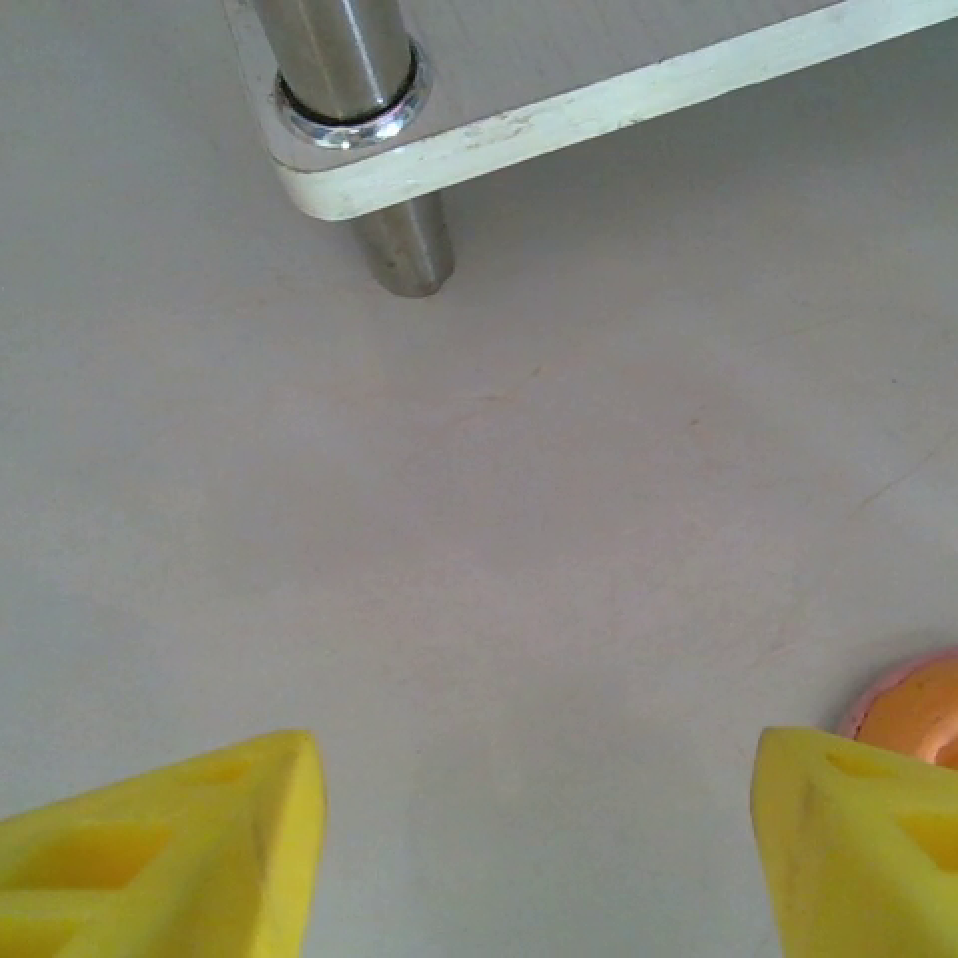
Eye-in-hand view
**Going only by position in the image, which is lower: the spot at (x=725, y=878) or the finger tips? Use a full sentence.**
The spot at (x=725, y=878) is lower in the image.

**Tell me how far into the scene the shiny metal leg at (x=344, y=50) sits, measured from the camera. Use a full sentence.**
The shiny metal leg at (x=344, y=50) lies at roughly 13.6 centimeters from the camera.

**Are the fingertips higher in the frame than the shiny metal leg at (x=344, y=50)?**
No.

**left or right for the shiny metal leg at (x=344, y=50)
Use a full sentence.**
Compared with the jaws, the shiny metal leg at (x=344, y=50) is off to the left.

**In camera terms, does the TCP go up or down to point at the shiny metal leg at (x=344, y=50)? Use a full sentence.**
For the fingers to point right at the shiny metal leg at (x=344, y=50), the wrist-cam view says move up.

